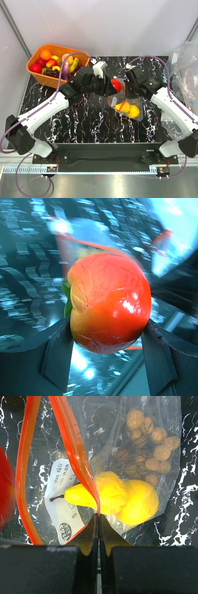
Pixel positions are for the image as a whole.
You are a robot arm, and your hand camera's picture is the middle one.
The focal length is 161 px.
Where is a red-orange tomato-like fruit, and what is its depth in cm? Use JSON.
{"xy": [108, 303], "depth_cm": 10.2}
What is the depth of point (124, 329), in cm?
10.8
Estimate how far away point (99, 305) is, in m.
0.102
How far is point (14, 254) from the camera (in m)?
0.344
